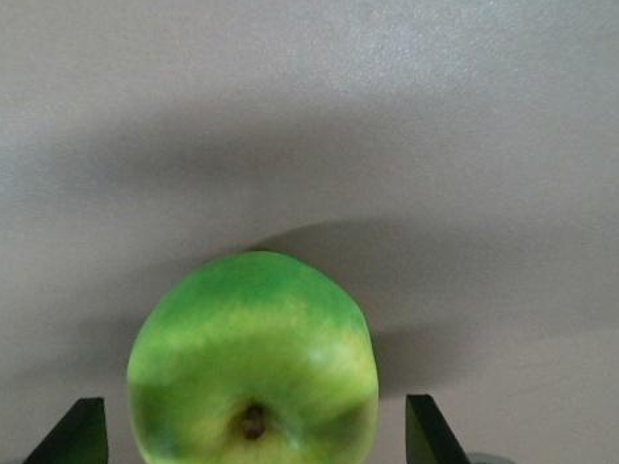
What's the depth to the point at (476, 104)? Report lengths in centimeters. 17.9
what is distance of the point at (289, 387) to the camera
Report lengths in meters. 0.142
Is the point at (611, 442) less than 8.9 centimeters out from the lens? No
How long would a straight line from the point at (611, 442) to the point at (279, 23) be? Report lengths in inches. 8.4
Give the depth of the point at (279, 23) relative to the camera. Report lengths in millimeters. 173
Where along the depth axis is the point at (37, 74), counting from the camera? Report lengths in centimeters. 17.8
